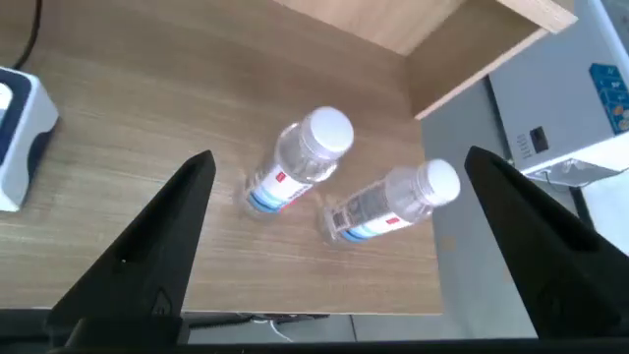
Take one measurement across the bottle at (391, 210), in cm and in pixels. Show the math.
Real size ≈ 5.4 cm
Edge pixels: (381, 179), (398, 228)
Size in the image = √((398 - 381)² + (228 - 179)²) = 52 px
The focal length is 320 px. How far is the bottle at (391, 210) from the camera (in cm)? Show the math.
Distance from the camera = focal length · real size / size in the image = 320 · 5.4 / 52 = 33.2 cm
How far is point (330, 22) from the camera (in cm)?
59.2
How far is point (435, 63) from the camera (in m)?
0.59
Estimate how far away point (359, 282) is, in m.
0.46
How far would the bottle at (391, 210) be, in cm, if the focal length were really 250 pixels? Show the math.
Distance from the camera = focal length · real size / size in the image = 250 · 5.4 / 52 = 26.0 cm
